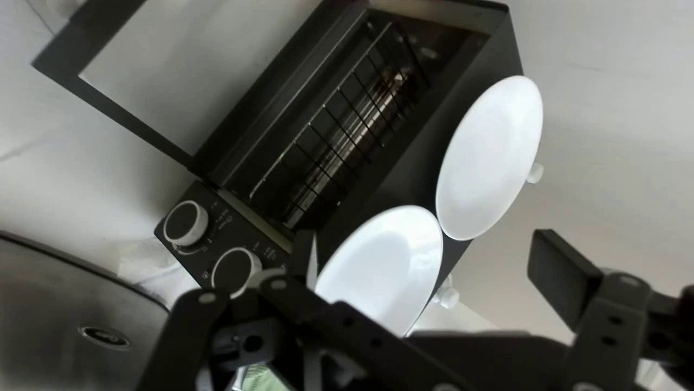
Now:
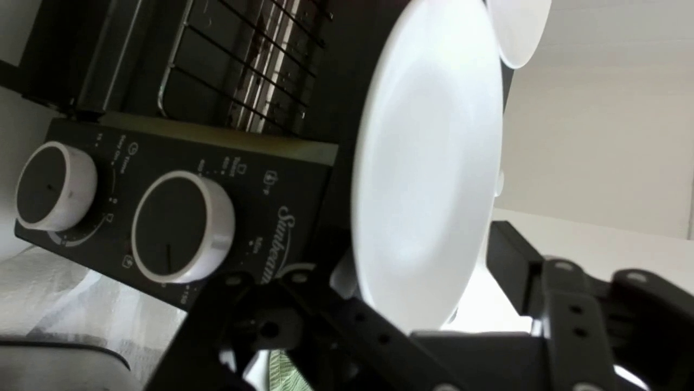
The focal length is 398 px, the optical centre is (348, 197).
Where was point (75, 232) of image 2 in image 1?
[185, 248]
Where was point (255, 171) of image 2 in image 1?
[278, 260]
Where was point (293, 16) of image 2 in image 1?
[344, 159]
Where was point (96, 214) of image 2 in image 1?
[199, 244]
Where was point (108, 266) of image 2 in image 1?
[194, 272]
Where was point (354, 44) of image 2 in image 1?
[345, 220]
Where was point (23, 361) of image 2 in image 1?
[131, 299]
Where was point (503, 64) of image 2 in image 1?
[455, 235]
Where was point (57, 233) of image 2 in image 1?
[177, 245]
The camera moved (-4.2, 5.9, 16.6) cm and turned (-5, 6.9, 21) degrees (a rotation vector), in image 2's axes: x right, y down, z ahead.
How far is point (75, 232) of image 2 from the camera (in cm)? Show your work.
Match in image 1: (185, 248)
Lens distortion: small
With the camera's turn undone = (185, 248) rotated by (5, -6.9, -21) degrees = (154, 282)
Parallax in x = 154 - 75 = 79 px
Pixels from centre = 154 - 348 = -194 px
Depth = (focal length * move right - pixels from centre * move ahead) / parallax = (398 * (-4.2) - (-194) * 16.6) / 79 = (-1671.6 - (-3220.4)) / 79 = 1548.8 / 79 = 19.6 cm
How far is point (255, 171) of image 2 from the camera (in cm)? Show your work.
Match in image 1: (278, 260)
Lens distortion: small
With the camera's turn undone = (278, 260) rotated by (5, -6.9, -21) degrees = (251, 256)
Parallax in y = 256 - 171 = 85 px
Pixels from centre = 256 - 197 = 59 px
Depth = (focal length * move down - pixels from centre * move ahead) / parallax = (398 * 5.9 - 59 * 16.6) / 85 = (2348.2 - 979.4) / 85 = 1368.8 / 85 = 16.1 cm
